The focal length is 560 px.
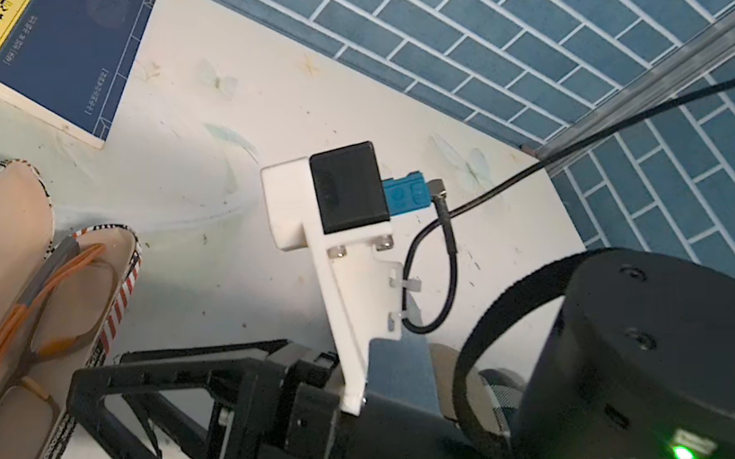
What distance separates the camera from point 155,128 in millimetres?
401

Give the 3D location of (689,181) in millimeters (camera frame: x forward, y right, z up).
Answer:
(853, 403, 66)

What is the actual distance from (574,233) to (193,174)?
616 mm

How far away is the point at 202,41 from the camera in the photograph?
0.496 meters

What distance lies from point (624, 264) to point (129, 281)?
0.218m

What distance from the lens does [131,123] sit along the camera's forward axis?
0.387m

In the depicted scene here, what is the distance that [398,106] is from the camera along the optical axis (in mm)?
703

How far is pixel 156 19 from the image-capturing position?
0.463m

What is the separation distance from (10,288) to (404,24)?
54.8 cm

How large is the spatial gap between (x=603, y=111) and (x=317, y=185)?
32.09 inches

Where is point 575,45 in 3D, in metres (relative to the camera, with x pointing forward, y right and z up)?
(0.801, 0.260, 0.231)

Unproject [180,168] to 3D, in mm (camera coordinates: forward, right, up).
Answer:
(402, -143, 42)

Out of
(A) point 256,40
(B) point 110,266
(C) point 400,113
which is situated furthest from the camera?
(C) point 400,113

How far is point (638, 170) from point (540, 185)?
134 mm

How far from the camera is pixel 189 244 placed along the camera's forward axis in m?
0.375

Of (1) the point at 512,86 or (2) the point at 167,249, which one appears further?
(1) the point at 512,86

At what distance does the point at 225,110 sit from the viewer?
471 mm

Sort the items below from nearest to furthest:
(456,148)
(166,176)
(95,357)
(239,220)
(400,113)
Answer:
(95,357) → (166,176) → (239,220) → (400,113) → (456,148)

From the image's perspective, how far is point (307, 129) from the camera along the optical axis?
0.545 metres

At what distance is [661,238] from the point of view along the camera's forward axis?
34.09 inches

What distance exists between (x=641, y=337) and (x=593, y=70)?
2.529 feet

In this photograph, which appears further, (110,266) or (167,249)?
(167,249)

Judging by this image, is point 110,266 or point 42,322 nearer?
point 42,322
